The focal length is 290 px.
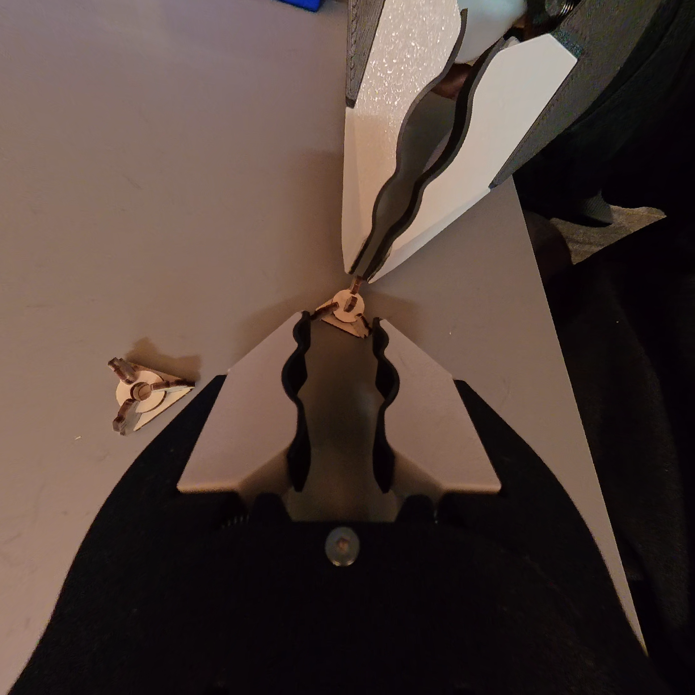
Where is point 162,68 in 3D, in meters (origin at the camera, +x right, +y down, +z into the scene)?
(-0.109, -0.164, 0.172)

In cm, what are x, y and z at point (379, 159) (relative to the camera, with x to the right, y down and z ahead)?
(1.2, -7.1, 11.0)

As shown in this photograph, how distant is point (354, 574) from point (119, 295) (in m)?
0.152

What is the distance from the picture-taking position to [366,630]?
0.135 ft

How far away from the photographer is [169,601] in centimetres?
4.4

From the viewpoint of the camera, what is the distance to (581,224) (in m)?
0.366

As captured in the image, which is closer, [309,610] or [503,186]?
[309,610]

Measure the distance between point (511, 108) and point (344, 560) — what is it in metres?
0.142

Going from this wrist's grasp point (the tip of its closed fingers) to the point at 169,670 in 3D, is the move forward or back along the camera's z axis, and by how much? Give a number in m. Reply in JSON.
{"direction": "back", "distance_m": 0.115}

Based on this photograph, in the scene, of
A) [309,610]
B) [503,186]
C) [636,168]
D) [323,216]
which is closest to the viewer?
[309,610]

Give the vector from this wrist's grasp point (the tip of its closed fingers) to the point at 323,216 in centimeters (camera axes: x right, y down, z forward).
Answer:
(-1.5, -6.6, 2.5)

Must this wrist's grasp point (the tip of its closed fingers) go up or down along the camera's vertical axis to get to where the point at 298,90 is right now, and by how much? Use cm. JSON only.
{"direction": "up", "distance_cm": 15.9}

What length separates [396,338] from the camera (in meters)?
0.115

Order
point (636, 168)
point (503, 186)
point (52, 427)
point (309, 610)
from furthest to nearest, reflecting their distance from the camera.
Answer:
point (636, 168), point (503, 186), point (52, 427), point (309, 610)

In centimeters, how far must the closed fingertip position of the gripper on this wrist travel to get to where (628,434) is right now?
20.8

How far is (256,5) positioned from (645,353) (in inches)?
14.32

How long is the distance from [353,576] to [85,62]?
0.266m

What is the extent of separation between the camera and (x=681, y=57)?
19.0cm

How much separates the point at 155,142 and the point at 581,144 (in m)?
0.319

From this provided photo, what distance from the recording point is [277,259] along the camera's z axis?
163 mm

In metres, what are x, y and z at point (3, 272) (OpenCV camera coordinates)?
(-0.149, -0.033, 0.126)

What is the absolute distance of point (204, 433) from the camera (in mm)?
75

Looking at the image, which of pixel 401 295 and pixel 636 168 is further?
pixel 636 168

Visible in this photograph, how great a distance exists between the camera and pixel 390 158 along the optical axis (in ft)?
0.360

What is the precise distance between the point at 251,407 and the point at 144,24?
25.0 centimetres

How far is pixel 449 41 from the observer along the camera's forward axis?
9.1 centimetres

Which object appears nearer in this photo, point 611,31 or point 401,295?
point 611,31
